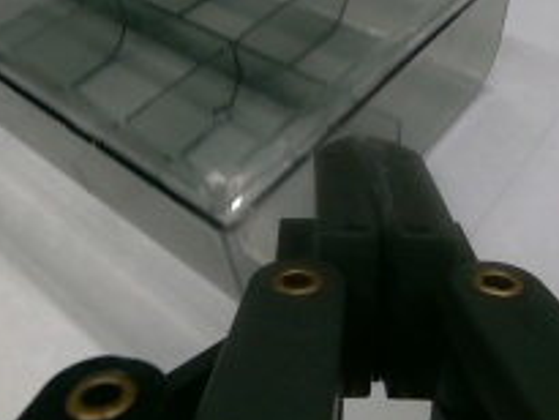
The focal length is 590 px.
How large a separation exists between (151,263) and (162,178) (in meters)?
0.05

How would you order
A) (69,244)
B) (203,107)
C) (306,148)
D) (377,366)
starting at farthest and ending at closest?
(203,107)
(69,244)
(306,148)
(377,366)

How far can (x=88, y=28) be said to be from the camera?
0.763ft

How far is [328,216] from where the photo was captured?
0.264 ft

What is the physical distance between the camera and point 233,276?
4.95 inches

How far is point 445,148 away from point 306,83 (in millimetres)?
48

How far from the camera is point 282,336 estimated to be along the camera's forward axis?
0.207ft

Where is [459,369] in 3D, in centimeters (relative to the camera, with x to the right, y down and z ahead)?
(2.0, 1.8, 6.7)

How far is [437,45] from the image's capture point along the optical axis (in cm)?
14.5

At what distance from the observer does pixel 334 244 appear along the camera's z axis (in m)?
0.08

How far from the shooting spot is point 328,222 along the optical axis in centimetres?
7.9

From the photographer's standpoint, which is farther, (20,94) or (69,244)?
(69,244)

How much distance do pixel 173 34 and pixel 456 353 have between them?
162mm

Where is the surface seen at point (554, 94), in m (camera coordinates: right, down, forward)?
(0.091, -0.038, 0.188)

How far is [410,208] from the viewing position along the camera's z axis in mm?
79

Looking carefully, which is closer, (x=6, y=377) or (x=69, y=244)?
(x=6, y=377)

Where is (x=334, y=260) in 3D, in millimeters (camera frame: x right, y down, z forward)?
(7, 6, 77)

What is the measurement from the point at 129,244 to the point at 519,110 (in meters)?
0.13

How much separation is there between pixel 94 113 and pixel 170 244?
39 millimetres

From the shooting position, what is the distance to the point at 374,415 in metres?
0.13

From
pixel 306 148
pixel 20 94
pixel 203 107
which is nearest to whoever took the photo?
pixel 306 148

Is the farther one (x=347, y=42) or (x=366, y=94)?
(x=347, y=42)

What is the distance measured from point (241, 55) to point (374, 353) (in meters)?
0.12
